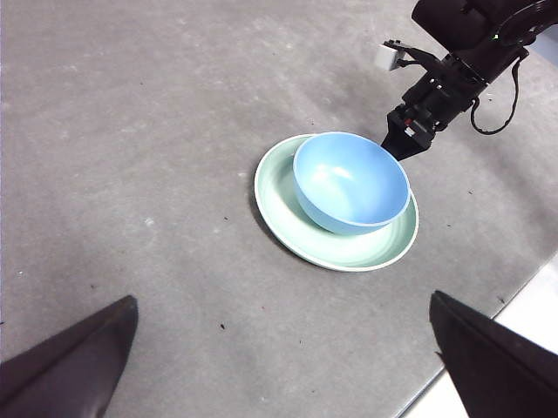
camera depth of pixel <325, 256>	430 mm
estimated 3D distance, pixel <531, 37> to pixel <296, 203>	284 mm
distance to pixel <244, 69> minus distance to pixel <100, 185>	180 mm
depth of pixel <296, 203>	468 mm
line length pixel <244, 69> to pixel <325, 256>	338 mm
more remote of pixel <153, 156> and pixel <531, 37>	pixel <153, 156>
sensor-to-pixel <305, 211> distance	435 mm
measured distance pixel <305, 211> to pixel <100, 185>	223 mm
